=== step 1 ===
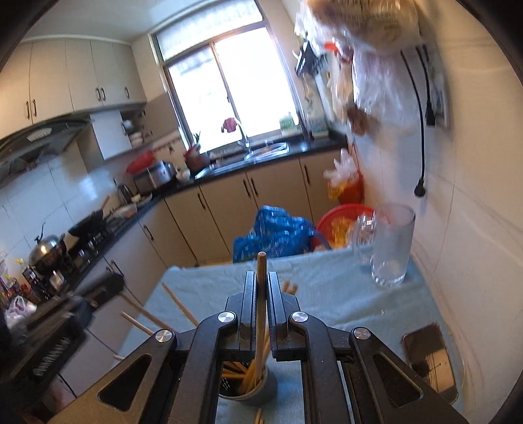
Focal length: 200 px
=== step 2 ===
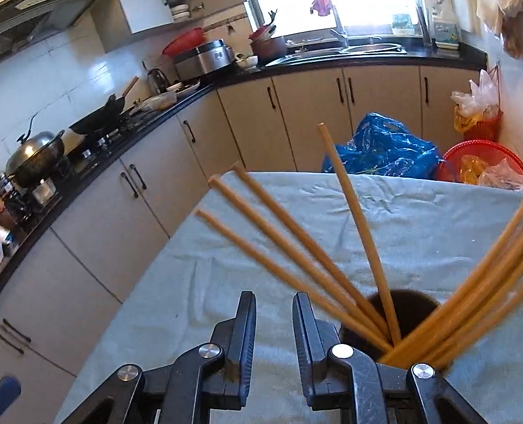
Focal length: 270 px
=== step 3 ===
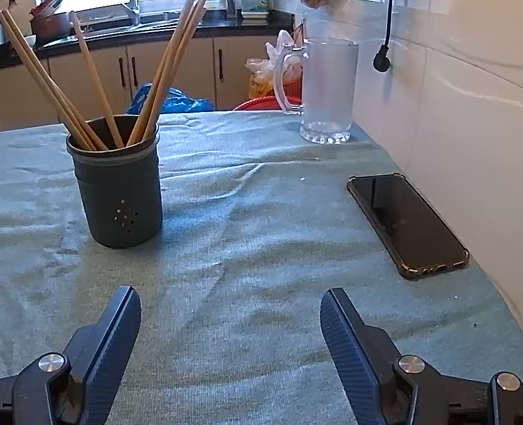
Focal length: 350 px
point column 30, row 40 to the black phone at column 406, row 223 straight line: 1825 mm
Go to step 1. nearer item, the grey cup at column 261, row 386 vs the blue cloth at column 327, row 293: the grey cup
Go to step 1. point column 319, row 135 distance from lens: 1509 mm
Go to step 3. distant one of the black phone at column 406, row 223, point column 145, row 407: the black phone at column 406, row 223
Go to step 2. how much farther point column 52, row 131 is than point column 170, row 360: 780 mm
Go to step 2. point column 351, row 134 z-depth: 1315 mm
